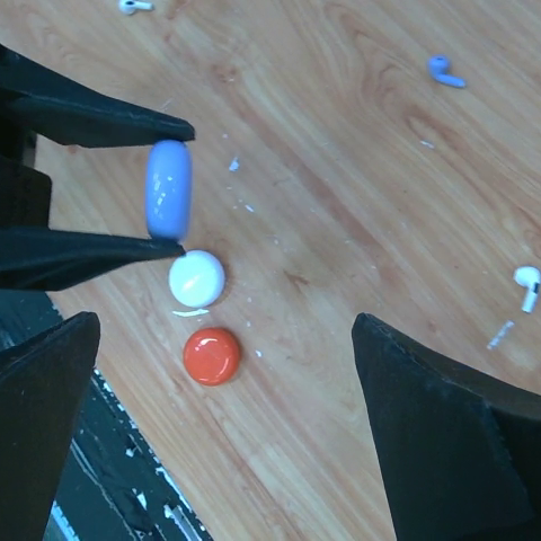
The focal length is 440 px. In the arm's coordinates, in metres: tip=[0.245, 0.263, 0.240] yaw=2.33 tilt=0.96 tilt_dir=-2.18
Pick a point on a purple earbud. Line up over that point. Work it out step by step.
Purple earbud: pixel (438, 67)
Where the gripper would land: (308, 309)
Gap right in the picture: about 0.105 m
Gap up in the picture: about 0.189 m
Picture right, in the arm's axes = (cos(yaw), sin(yaw)) = (cos(2.33), sin(2.33)) = (-0.688, 0.725)
Picture up, in the arm's axes = (-sin(yaw), cos(yaw)) = (-0.725, -0.688)
Move = gap right * picture right + gap up * picture up = 0.105 * (-0.688, 0.725) + 0.189 * (-0.725, -0.688) = (-0.209, -0.054) m
Goal = tip + move = (0.245, 0.263) + (-0.209, -0.054) = (0.036, 0.209) m
Length of the move = sqrt((-0.209)^2 + (-0.054)^2) = 0.216 m
Already lined up (within 0.02 m)? 0.216 >= 0.02, so no
